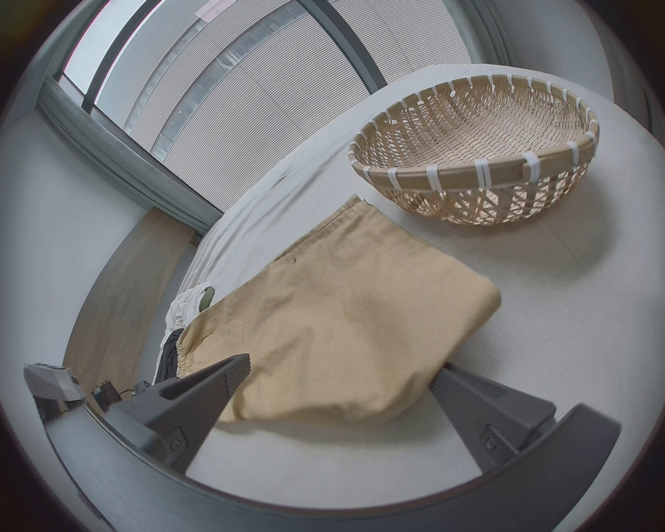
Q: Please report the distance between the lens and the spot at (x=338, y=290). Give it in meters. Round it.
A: about 0.17 m
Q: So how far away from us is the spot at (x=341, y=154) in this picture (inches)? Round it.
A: about 16 in
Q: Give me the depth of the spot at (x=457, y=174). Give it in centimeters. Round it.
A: about 8 cm
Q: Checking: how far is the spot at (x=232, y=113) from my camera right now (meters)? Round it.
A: about 0.78 m
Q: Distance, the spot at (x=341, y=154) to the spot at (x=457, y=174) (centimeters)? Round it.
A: about 39 cm
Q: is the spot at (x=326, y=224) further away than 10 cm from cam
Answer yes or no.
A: yes
